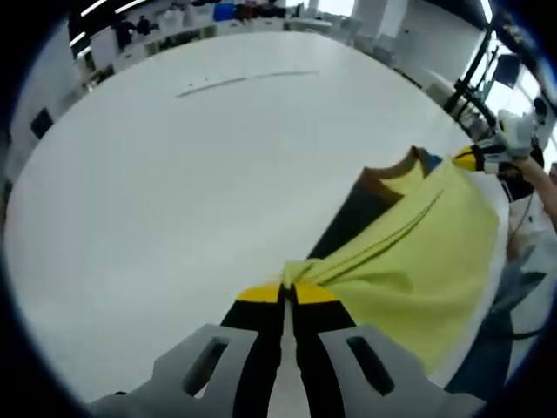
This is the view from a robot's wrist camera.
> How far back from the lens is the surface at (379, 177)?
around 18 cm
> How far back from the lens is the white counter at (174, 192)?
around 15 cm
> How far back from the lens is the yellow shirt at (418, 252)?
around 15 cm
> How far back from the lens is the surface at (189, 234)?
around 13 cm
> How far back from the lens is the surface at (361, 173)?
around 18 cm
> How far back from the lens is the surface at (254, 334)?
around 6 cm
